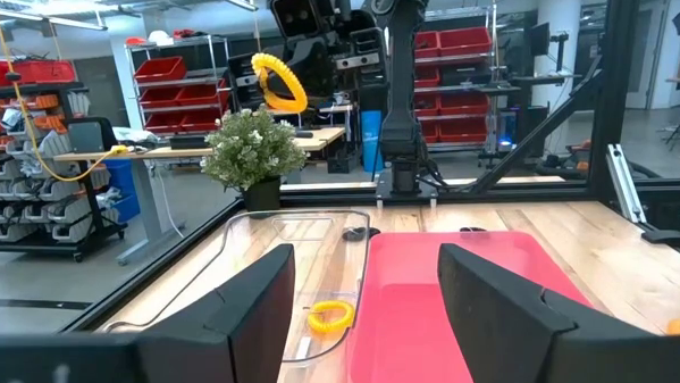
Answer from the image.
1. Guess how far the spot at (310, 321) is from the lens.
0.41 m.
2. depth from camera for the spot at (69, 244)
2.80 m.
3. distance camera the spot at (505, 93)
3.64 m.
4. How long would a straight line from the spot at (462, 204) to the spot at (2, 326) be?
2.64 m.
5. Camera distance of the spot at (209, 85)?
4.63 m.
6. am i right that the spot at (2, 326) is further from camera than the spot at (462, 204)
Yes.
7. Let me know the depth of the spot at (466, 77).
4.31 m.
